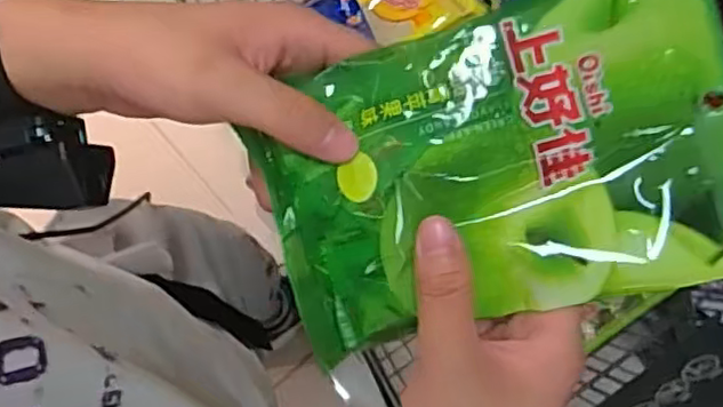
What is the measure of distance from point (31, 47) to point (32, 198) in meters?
0.07

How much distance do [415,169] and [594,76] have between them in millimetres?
82

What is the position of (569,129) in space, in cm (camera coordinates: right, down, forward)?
(8.4, -3.0, 29.2)

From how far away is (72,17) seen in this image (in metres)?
0.30

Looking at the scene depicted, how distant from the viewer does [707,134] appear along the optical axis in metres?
0.29

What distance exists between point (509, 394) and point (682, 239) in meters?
0.09

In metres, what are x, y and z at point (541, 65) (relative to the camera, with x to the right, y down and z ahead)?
(0.073, -0.056, 0.290)

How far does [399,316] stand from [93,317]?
0.460ft

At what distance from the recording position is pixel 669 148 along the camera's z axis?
29.0 centimetres

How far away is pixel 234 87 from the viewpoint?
28.1cm

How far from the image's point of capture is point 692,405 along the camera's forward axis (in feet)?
2.44

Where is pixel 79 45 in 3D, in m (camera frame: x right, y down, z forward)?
(-0.114, -0.064, 0.292)

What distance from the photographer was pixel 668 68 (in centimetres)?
28.8

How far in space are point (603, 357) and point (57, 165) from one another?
0.84 metres

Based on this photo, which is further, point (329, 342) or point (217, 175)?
point (217, 175)

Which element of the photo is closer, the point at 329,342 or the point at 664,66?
the point at 664,66

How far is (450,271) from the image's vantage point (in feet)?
0.95

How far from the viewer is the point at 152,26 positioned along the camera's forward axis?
0.29 metres

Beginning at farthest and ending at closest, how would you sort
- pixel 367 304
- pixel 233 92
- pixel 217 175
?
pixel 217 175
pixel 367 304
pixel 233 92

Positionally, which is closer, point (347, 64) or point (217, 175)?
point (347, 64)

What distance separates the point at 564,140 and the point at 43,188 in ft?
0.75

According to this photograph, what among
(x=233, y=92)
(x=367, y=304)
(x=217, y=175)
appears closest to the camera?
(x=233, y=92)

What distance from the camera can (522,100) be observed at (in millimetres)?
290
